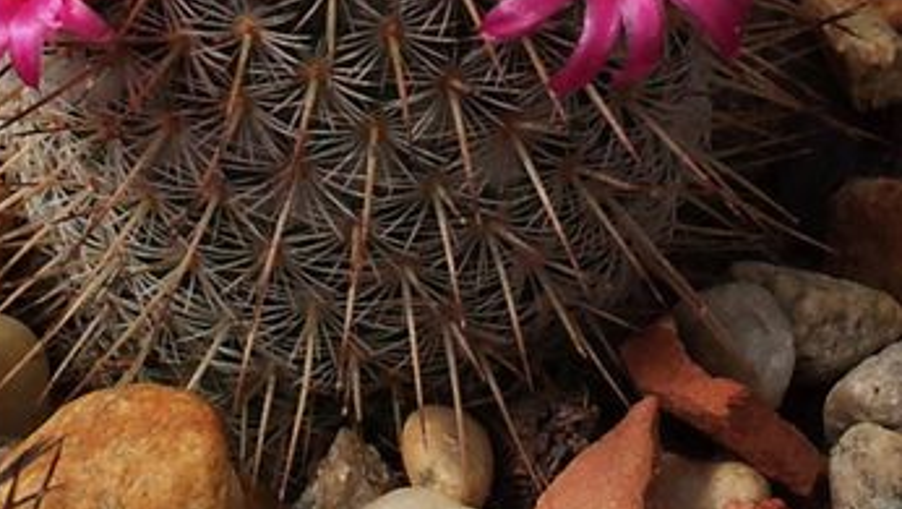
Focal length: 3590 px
<question>distance camera the red brick fragment at (x=720, y=408)
Report lengths in millimetres.</question>
<answer>approximately 259 millimetres</answer>
<question>Checking: how far is the pink petal at (x=593, y=40) from my camera right now in millimetres?</question>
<answer>approximately 230 millimetres</answer>
<question>Where along the depth axis is the spot at (x=653, y=126), counting from the camera in millimetres?</question>
<answer>approximately 248 millimetres</answer>
<question>For this image, determine the depth of the spot at (x=488, y=155). Report lengths in millimetres.</question>
<answer>approximately 245 millimetres</answer>
<question>Distance between the red brick fragment at (x=720, y=408) and the spot at (x=653, y=126) please
Report lengths in millimetres.</question>
<answer>approximately 24 millimetres</answer>
<question>Report the depth value at the spot at (x=379, y=6). Report lengths in millimetres.</question>
<answer>approximately 237 millimetres</answer>
